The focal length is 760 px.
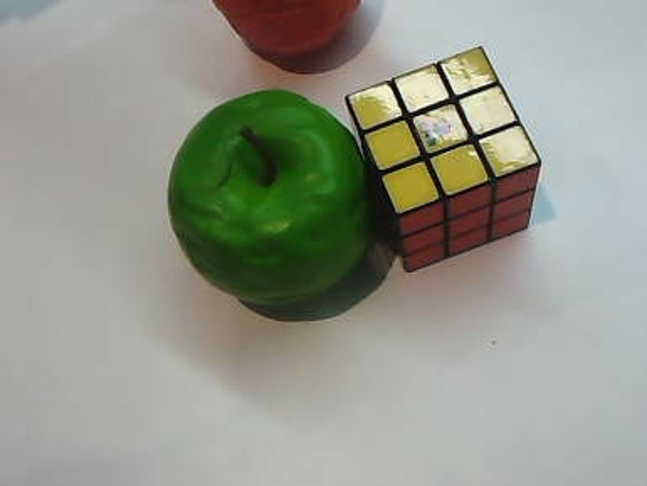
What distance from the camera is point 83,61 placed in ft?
1.294

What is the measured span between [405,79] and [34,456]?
213 millimetres

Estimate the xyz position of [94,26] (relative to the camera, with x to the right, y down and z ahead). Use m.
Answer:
(-0.117, -0.111, 0.402)

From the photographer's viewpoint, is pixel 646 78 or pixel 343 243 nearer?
pixel 343 243

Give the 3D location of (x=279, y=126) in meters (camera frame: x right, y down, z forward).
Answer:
(-0.016, -0.042, 0.280)

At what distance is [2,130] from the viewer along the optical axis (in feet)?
1.262

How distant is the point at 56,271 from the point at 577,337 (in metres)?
0.228

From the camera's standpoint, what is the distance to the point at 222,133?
11.11 inches

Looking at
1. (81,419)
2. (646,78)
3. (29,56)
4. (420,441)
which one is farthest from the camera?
(29,56)

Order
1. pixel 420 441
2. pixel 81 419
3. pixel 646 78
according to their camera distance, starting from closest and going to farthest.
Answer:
1. pixel 420 441
2. pixel 81 419
3. pixel 646 78

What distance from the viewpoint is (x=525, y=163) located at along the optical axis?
0.273 m

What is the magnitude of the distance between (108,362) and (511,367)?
6.65 inches

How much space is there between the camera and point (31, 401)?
0.328m

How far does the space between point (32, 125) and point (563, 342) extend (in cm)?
27.0

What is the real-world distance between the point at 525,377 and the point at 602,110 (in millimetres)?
128

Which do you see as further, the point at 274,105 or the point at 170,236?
the point at 170,236

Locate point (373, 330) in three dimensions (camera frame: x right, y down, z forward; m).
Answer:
(0.021, 0.037, 0.317)

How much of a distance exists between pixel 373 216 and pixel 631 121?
130 millimetres

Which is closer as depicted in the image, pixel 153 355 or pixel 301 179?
pixel 301 179

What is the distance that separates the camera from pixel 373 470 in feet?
0.970

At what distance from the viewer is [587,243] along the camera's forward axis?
31.7cm

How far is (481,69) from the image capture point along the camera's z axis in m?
0.291

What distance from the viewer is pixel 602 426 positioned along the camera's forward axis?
0.947ft
